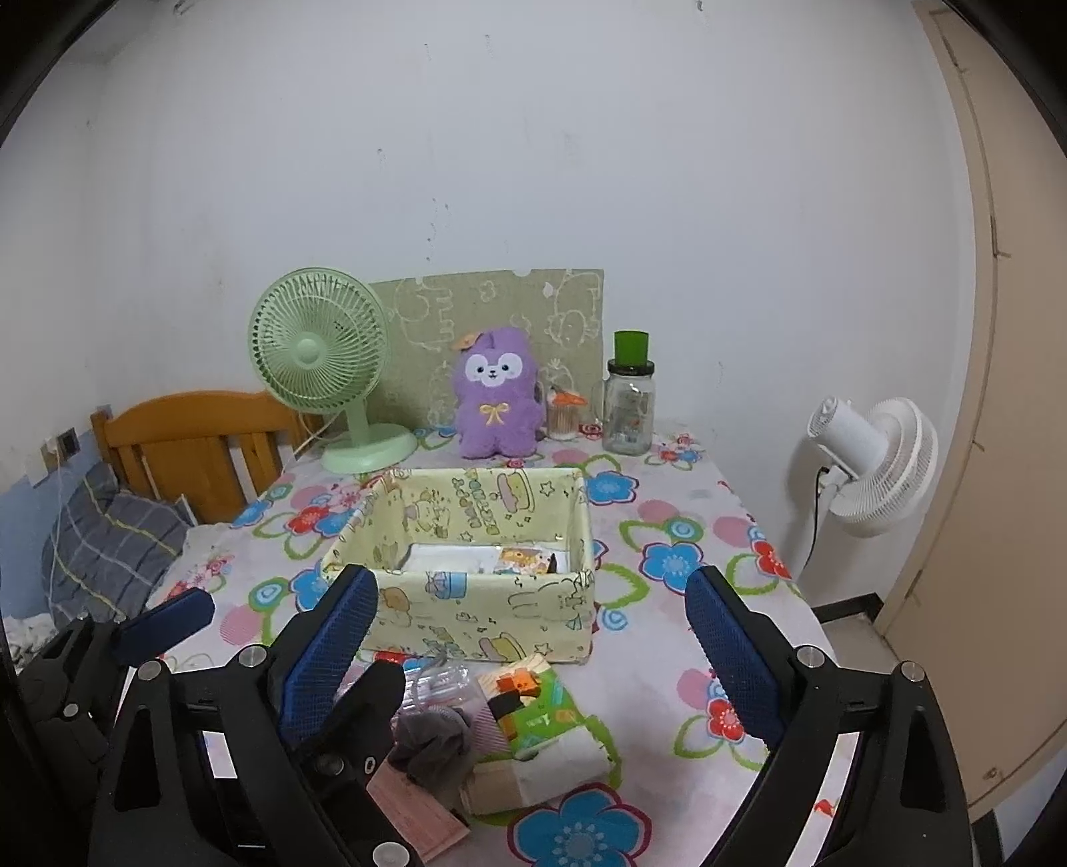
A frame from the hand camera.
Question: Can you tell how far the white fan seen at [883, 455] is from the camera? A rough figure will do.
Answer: 54 centimetres from the camera.

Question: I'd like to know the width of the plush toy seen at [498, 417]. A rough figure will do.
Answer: roughly 13 centimetres

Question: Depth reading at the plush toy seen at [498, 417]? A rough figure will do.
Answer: Its depth is about 62 centimetres.

